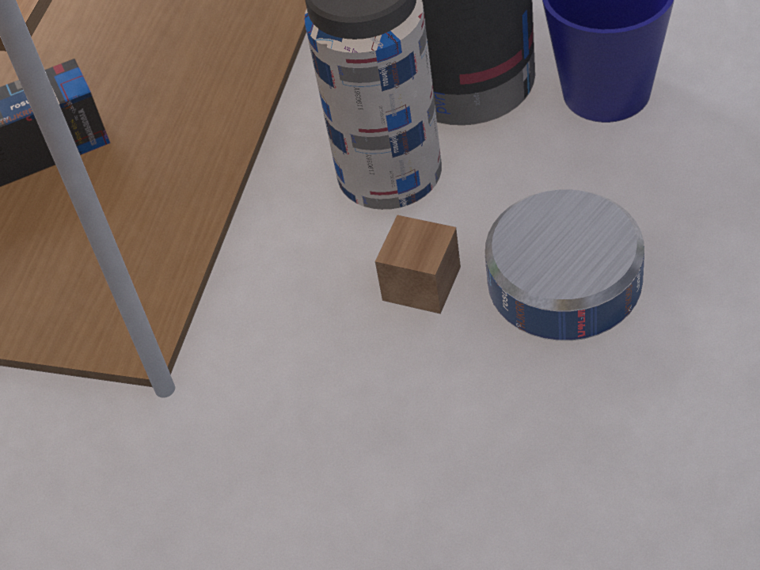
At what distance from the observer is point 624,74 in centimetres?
79.6

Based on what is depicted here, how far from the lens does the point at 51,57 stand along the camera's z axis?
922mm

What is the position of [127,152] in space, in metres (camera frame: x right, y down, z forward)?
(-0.157, -0.083, 0.856)

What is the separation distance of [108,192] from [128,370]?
0.452 feet

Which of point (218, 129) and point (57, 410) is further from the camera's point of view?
point (218, 129)

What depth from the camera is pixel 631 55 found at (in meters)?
0.783

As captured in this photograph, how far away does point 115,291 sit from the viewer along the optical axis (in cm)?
67.2

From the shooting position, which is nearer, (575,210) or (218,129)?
(575,210)

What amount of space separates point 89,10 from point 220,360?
1.055ft

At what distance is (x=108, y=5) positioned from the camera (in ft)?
3.113

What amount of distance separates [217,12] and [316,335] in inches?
11.17

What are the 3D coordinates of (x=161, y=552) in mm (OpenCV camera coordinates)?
(-109, 134, 685)

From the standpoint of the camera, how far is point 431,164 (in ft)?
2.607

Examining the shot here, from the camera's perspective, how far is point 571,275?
2.360 ft

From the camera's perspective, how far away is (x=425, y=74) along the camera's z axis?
2.450 feet

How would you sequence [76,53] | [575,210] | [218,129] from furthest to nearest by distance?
[76,53] → [218,129] → [575,210]

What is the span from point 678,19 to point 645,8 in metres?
0.070
